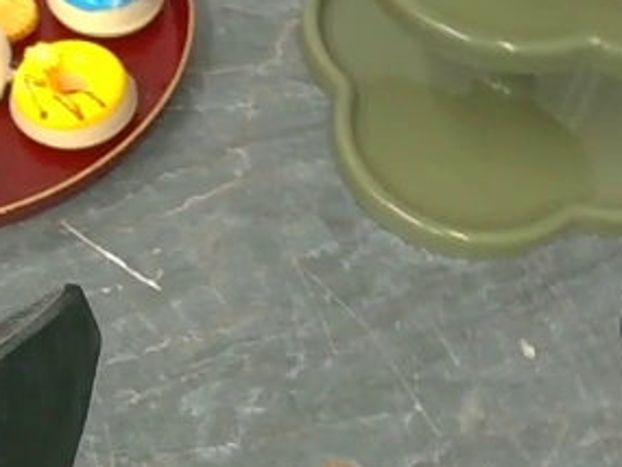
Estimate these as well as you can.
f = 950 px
Is the yellow donut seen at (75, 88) more or less of a hazard to an arm working on the left side of the view than to one on the right?
a) more
b) less

a

Would the yellow donut be left of centre in a horizontally flipped copy of this image?
a) no
b) yes

a

